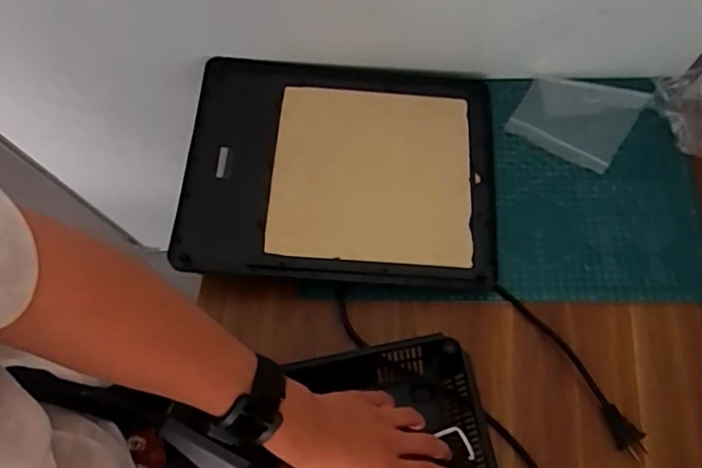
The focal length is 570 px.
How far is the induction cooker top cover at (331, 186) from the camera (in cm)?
64.4
